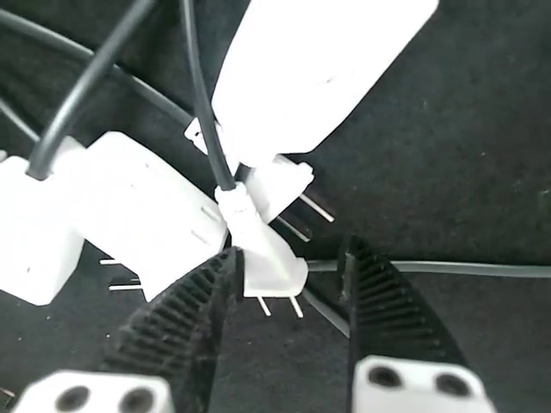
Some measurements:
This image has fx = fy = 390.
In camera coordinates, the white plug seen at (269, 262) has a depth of 12.6 centimeters.
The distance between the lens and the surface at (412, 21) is 9.1 centimeters.
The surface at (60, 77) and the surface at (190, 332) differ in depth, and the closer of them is the surface at (190, 332).
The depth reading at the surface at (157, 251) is 13.2 centimeters.
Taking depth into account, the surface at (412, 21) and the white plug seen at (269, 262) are 7.8 centimeters apart.
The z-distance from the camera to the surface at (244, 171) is 12.4 centimeters.
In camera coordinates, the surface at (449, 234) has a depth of 13.7 centimeters.
